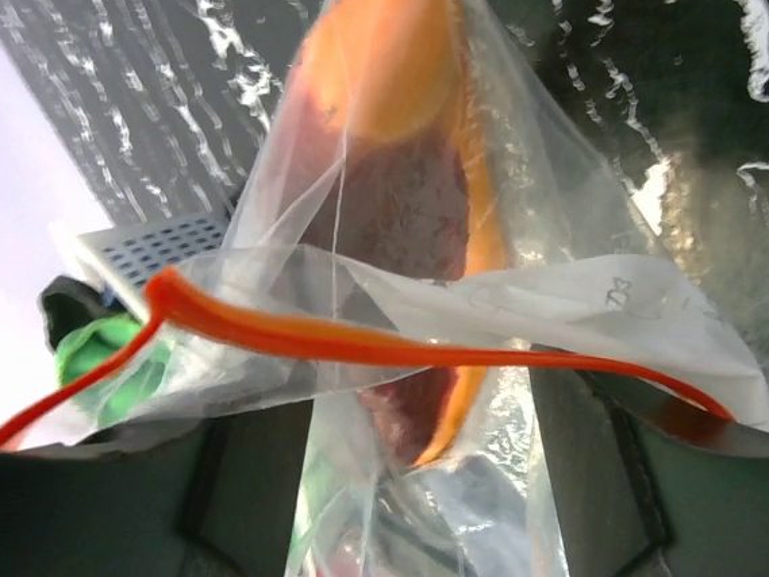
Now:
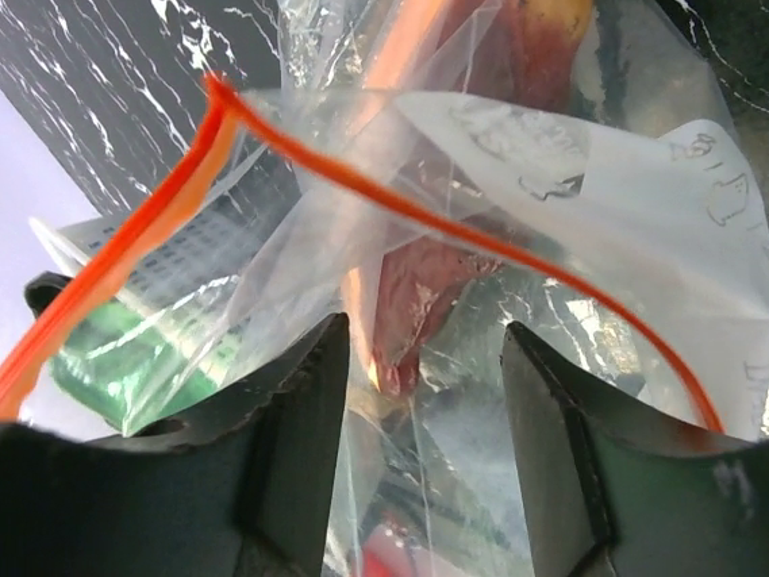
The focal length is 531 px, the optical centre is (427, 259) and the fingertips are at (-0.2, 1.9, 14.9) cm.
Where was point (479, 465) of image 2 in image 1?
[472, 516]
